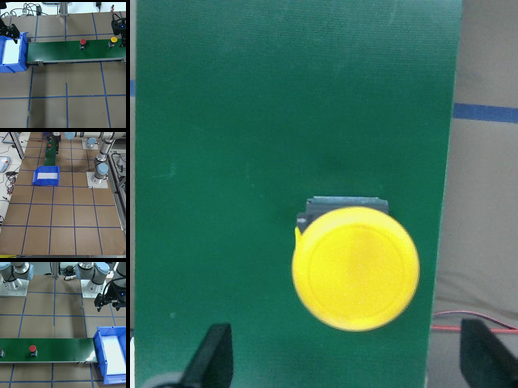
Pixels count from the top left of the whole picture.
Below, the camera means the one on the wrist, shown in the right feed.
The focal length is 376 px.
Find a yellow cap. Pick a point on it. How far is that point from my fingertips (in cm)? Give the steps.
Where the fingertips would meet: at (343, 329), depth ≈ 16.0 cm
Yellow cap: at (355, 267), depth ≈ 13.8 cm
Ahead = object depth - fingertip depth = 13.8 - 16.0 = -2.2 cm
Right of the fingertips ≈ 0.3 cm
Down from the fingertips ≈ -3.1 cm
Distance = sqrt(ahead^2 + right^2 + down^2) = sqrt((-2.2)^2 + 0.3^2 + (-3.1)^2) = 3.8 cm
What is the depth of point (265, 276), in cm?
18.4
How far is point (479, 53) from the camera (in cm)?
24.8
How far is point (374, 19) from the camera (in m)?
0.171
